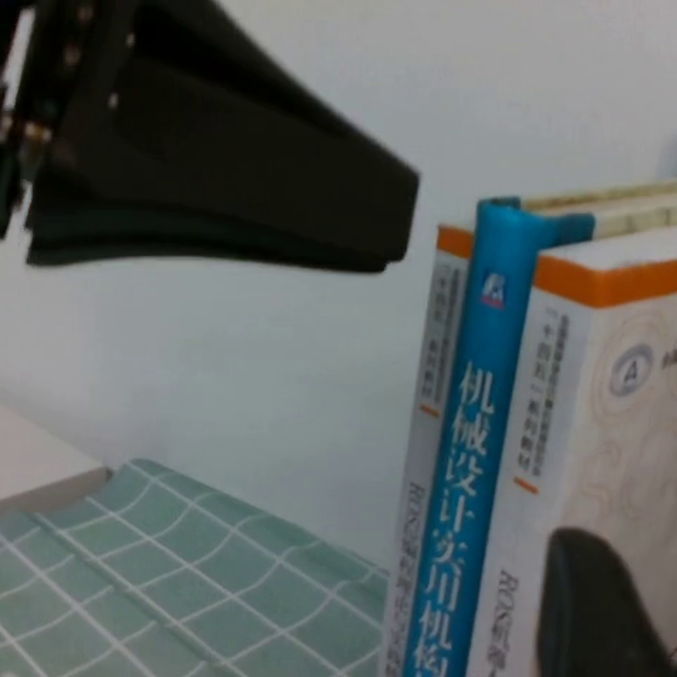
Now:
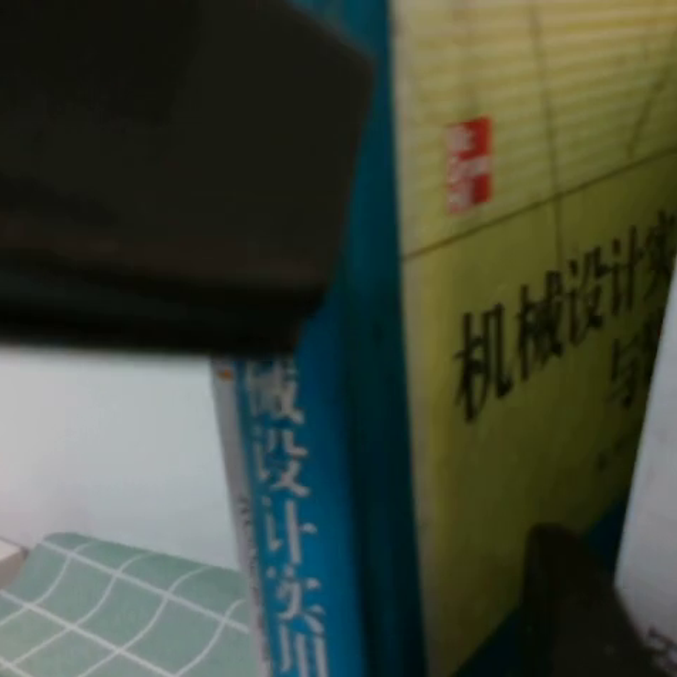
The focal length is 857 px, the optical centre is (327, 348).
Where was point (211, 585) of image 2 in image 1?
[271, 529]
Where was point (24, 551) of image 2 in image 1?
[106, 467]
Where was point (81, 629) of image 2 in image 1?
[157, 542]
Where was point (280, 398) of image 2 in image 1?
[469, 430]
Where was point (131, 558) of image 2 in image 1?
[204, 493]
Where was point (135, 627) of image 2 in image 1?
[203, 550]
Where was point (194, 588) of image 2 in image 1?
[256, 528]
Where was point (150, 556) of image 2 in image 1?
[220, 495]
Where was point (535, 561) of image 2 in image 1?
on the gripper
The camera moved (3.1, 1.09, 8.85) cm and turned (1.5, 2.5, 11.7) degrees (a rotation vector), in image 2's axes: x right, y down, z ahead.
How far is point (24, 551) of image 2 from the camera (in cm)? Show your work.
Match in image 1: (106, 467)
Lens distortion: small
Without the rotation = (106, 467) rotated by (-1.5, -2.5, -11.7) degrees = (96, 538)
Disparity in x = 96 - 24 = 72 px
Pixels from centre = 96 - 327 = -231 px
Depth = (focal length × move right - pixels from centre × move ahead) / disparity = (857 × 3.1 - (-231) × 8.85) / 72 = (2656.7 - (-2044.35)) / 72 = 4701.05 / 72 = 65.3 cm
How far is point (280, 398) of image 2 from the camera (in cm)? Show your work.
Match in image 1: (469, 430)
Lens distortion: small
Without the rotation = (469, 430) rotated by (-1.5, -2.5, -11.7) degrees = (447, 425)
Disparity in x = 447 - 280 = 167 px
Pixels from centre = 447 - 327 = 120 px
Depth = (focal length × move right - pixels from centre × move ahead) / disparity = (857 × 3.1 - 120 × 8.85) / 167 = (2656.7 - 1062) / 167 = 1594.7 / 167 = 9.5 cm
